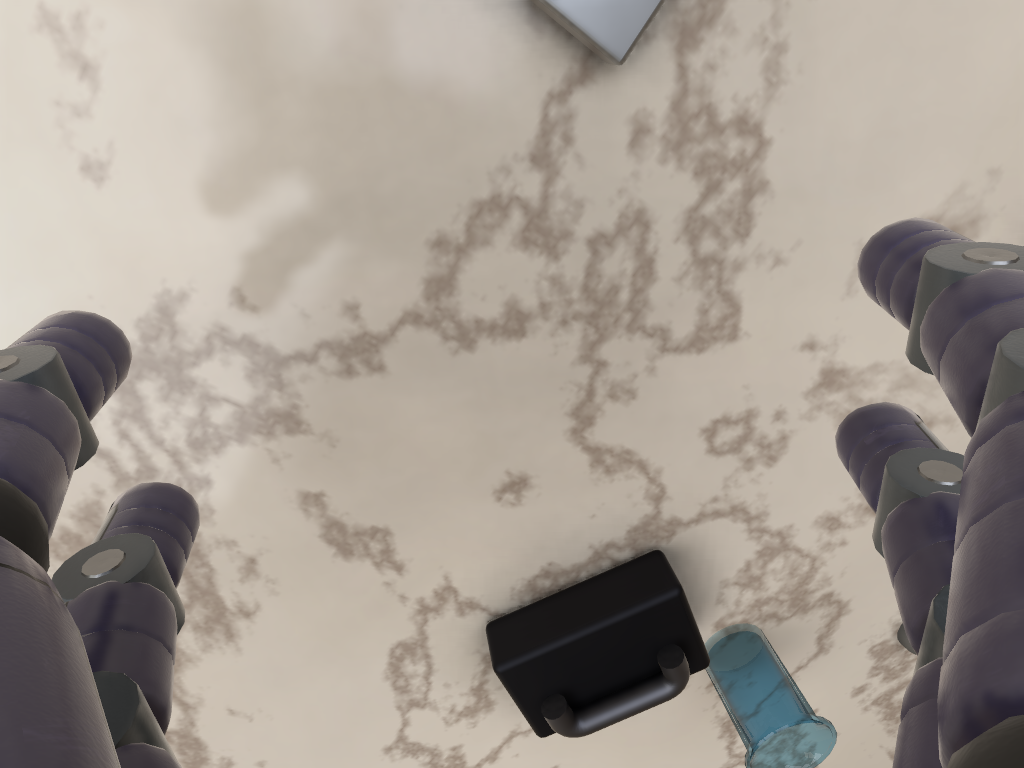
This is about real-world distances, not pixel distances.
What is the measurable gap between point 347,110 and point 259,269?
0.190ft

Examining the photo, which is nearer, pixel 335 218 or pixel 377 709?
pixel 335 218

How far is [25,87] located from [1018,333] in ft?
0.763

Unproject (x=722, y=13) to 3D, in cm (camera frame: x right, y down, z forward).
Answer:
(6.5, -11.4, 20.6)

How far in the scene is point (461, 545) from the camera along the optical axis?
28.6cm

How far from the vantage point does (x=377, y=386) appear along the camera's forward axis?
0.800 ft

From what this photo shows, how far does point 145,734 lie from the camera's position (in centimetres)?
10.2

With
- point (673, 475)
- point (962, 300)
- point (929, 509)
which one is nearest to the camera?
point (962, 300)

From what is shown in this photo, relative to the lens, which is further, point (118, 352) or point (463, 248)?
point (463, 248)

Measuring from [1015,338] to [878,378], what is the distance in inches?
8.71

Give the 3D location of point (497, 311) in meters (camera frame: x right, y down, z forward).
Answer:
(-0.005, -0.026, 0.239)

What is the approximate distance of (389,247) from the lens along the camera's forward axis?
221 millimetres

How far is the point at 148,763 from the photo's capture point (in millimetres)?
96

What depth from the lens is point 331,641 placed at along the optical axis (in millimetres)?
299

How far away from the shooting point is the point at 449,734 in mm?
344

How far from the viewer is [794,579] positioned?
33.6cm

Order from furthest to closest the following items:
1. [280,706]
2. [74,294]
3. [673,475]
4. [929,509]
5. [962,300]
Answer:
[280,706] > [673,475] > [74,294] > [929,509] > [962,300]

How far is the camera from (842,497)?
31.5 centimetres

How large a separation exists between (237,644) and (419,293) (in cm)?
17.9

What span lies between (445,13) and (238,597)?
233 millimetres

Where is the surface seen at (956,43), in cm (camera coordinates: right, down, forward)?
(14.9, -11.4, 22.3)

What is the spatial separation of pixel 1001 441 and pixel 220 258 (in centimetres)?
20.8

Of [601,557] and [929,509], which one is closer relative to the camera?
[929,509]
